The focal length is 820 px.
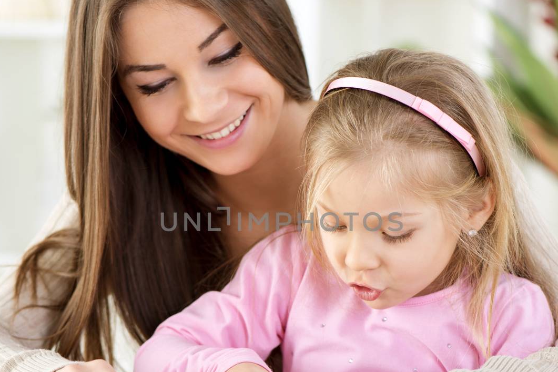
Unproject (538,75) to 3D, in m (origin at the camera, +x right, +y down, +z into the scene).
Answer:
(0.79, -0.33, 2.49)

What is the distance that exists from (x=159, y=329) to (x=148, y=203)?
0.32m

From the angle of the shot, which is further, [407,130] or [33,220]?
[33,220]

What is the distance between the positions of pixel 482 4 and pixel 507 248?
6.10 feet

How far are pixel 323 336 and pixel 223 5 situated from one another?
1.71 feet

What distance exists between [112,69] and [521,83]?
1.66 m

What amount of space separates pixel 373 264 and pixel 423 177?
130 millimetres

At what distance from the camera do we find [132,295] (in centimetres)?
139

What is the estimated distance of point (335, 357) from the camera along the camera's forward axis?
1137 millimetres

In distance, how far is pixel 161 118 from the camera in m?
1.30

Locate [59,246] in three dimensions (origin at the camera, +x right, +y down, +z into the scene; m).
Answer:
(-0.37, 0.10, 1.37)

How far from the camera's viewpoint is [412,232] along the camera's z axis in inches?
40.4

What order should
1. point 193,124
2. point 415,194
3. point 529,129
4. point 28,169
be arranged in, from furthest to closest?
point 28,169 > point 529,129 > point 193,124 > point 415,194

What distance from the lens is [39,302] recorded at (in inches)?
52.3

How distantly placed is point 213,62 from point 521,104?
1540 millimetres

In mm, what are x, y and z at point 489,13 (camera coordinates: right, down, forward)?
(646, -527, 2533)

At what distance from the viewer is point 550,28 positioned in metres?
2.85

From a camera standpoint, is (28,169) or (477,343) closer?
(477,343)

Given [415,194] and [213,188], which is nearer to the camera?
[415,194]

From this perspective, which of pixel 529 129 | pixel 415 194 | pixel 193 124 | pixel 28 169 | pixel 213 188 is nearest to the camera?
pixel 415 194

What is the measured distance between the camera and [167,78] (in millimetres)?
1269

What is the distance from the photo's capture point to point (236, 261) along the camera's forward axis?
56.2 inches

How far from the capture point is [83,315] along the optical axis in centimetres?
129
